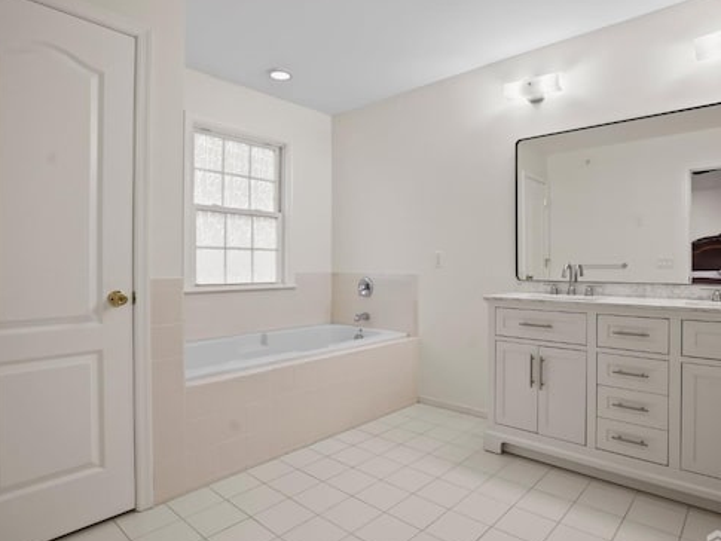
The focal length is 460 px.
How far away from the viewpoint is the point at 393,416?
11.0ft

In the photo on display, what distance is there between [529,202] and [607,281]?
2.31 feet

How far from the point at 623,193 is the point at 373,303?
2127 mm

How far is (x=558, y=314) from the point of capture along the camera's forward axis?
2.42 meters

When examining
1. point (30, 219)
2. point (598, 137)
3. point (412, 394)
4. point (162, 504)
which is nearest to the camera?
point (30, 219)

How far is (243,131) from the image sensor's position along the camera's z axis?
3.69m

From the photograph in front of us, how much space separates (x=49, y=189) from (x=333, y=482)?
6.02ft

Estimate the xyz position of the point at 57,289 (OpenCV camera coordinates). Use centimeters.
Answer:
(-121, 7, 193)

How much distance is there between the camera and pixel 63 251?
1.94 metres

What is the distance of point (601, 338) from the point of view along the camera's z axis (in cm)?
227

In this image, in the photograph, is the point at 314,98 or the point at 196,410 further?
the point at 314,98

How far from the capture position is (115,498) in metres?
2.08

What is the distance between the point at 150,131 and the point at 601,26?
256cm

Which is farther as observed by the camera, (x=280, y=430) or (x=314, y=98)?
(x=314, y=98)

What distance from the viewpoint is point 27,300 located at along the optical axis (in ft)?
6.12

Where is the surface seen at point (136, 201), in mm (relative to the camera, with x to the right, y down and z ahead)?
(-996, -310, 2122)

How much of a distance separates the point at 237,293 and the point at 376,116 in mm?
1888

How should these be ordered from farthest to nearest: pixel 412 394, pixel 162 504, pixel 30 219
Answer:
pixel 412 394, pixel 162 504, pixel 30 219

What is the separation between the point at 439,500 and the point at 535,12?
2614mm

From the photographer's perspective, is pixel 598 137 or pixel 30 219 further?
pixel 598 137

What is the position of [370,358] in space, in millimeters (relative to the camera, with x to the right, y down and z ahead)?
(82, 625, 3290)

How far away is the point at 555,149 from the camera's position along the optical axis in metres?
2.89

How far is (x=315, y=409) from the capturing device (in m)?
2.91
